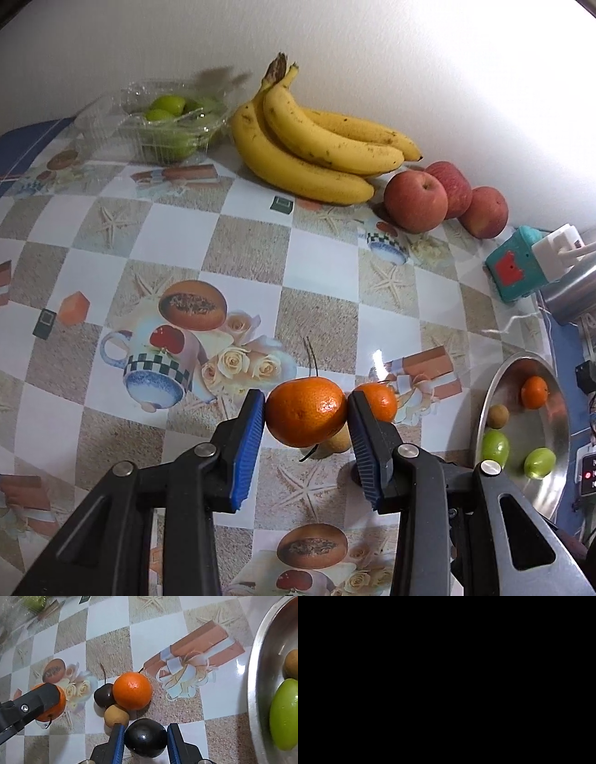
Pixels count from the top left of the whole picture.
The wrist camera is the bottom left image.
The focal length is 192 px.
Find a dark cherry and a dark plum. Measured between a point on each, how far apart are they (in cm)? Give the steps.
Dark cherry: at (103, 695), depth ≈ 19.3 cm
Dark plum: at (145, 737), depth ≈ 11.5 cm
Offset across the image ≈ 4.7 cm
Depth offset = 19.3 - 11.5 = 7.8 cm
Straight-line distance = sqrt(offset across the image^2 + depth offset^2) = sqrt(4.7^2 + 7.8^2) = 9.1 cm
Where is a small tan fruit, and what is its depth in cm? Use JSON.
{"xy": [116, 716], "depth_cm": 17.9}
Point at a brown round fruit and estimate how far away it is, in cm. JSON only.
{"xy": [296, 664], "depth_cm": 12.6}
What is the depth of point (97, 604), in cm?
26.6
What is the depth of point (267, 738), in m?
0.120
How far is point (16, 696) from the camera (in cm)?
29.4
